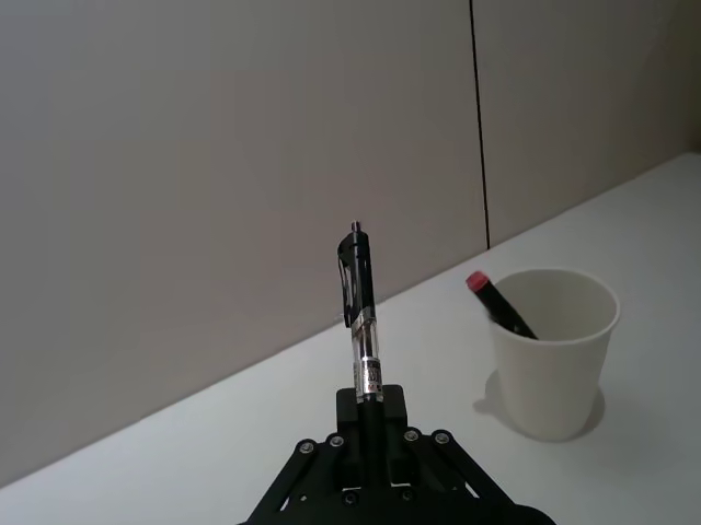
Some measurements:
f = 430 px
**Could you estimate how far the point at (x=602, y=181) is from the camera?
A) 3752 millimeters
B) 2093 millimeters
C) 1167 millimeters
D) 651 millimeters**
D

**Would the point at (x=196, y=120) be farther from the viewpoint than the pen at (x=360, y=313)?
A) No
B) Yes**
B

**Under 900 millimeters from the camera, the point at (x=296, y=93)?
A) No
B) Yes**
B

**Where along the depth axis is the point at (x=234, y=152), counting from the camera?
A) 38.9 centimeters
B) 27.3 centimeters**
A

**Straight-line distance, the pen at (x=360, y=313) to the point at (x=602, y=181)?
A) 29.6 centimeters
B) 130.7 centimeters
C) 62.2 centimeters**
C

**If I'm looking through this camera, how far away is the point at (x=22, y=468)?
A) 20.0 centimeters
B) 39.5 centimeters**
B

